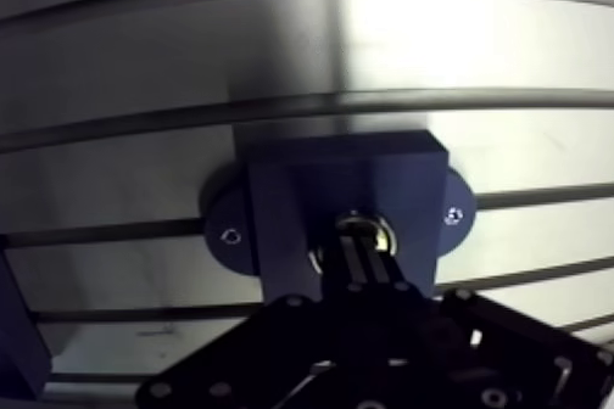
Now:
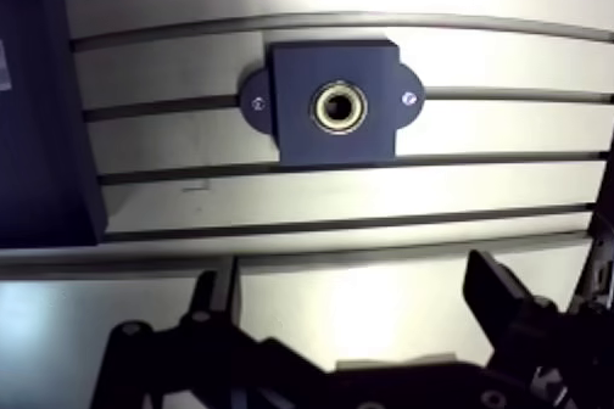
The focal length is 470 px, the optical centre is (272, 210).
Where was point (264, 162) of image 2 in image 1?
[243, 303]
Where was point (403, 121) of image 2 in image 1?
[447, 246]
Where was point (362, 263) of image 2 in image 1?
hidden
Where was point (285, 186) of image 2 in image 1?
hidden
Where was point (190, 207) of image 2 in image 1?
[151, 352]
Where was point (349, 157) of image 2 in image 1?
hidden
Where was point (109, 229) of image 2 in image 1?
[55, 370]
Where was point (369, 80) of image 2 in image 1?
[398, 202]
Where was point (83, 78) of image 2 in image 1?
out of view
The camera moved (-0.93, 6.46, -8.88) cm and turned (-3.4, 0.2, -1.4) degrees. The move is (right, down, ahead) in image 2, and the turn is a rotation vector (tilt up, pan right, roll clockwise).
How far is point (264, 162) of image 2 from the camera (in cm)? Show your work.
Match in image 1: (243, 303)
Lens distortion: small
Corrected for the turn = (243, 303) rotated by (3.4, -0.2, 1.4) degrees = (240, 274)
Disparity in y = 274 − 162 = 112 px
Pixels from centre = 274 − 210 = 64 px
Depth = (focal length × move down − pixels from centre × move ahead) / disparity = (470 × 6.46 − 64 × (-8.88)) / 112 = (3036.2 − (-568.32)) / 112 = 3604.52 / 112 = 32.2 cm
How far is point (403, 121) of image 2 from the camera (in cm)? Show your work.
Match in image 1: (447, 246)
Lens distortion: too large to triangulate
Estimated depth ≈ 29.3 cm
